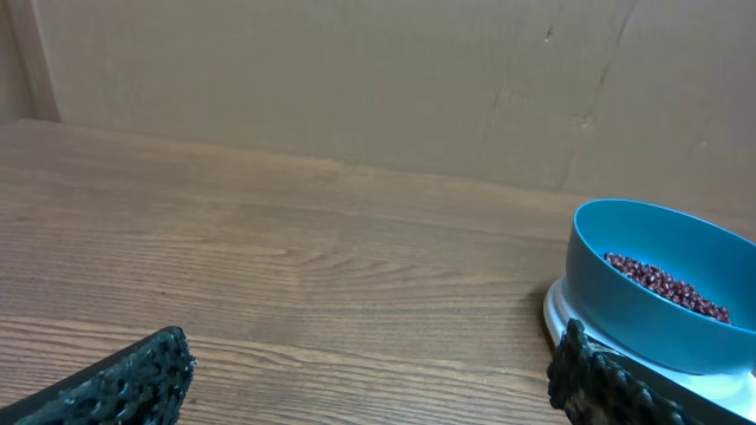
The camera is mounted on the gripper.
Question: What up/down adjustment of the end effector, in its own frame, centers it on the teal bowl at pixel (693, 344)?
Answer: You'd move 11.2 cm down.

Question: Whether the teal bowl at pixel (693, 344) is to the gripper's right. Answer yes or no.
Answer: Yes.

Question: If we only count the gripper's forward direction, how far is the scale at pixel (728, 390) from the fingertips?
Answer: Looks like 12.2 cm.

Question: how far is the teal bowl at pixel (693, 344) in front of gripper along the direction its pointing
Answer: 11.3 cm ahead.

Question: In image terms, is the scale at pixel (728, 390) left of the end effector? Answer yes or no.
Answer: No.

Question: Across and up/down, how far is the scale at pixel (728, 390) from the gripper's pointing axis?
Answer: Shift 25.4 cm right and 16.4 cm down.

